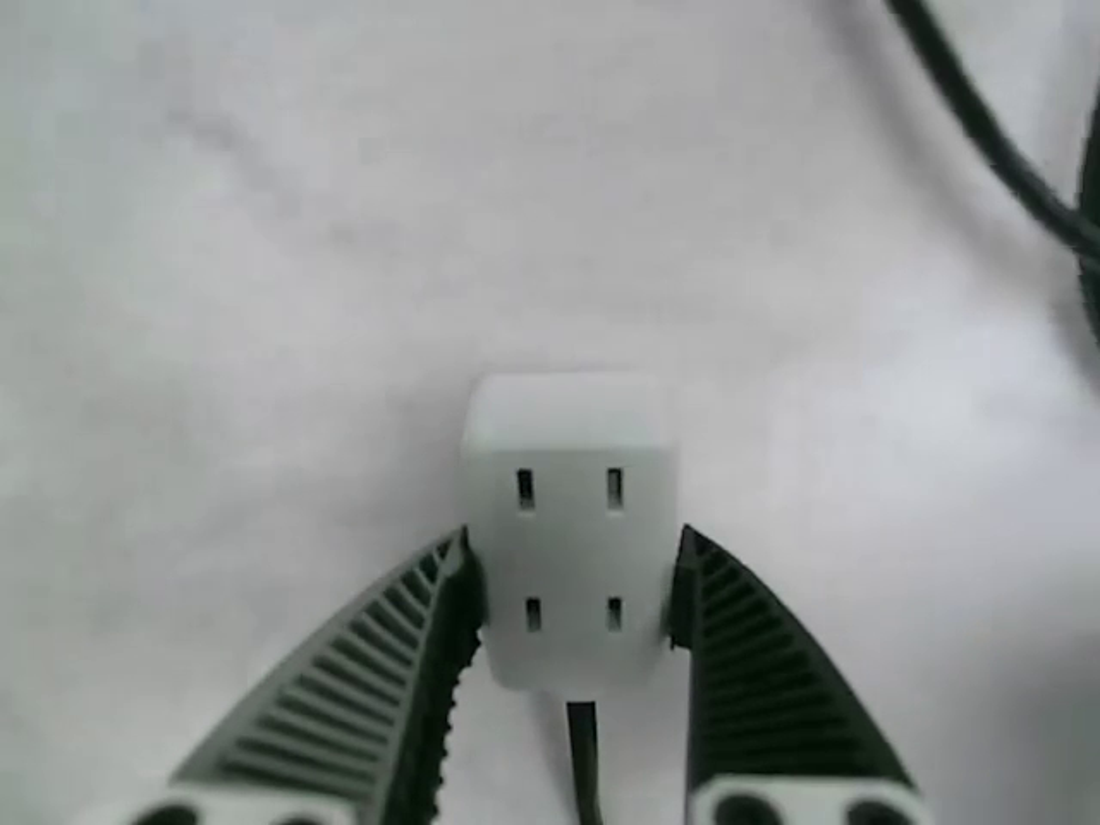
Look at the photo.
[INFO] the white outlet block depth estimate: 99 mm
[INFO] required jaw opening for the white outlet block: 28 mm
